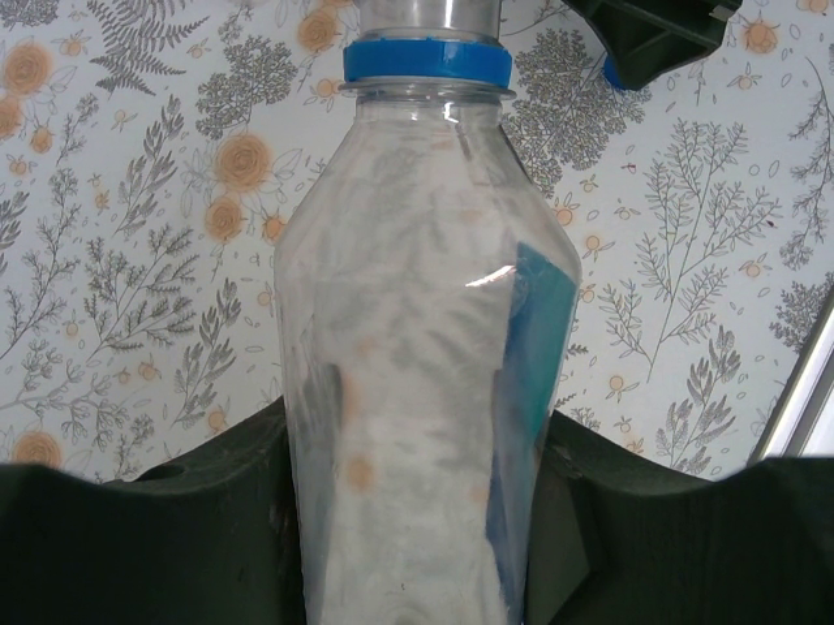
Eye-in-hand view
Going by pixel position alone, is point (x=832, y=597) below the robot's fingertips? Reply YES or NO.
YES

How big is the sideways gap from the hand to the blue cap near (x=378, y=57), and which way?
left: 0.7 cm

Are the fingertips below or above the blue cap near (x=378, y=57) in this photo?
below

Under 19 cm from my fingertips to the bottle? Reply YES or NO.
YES

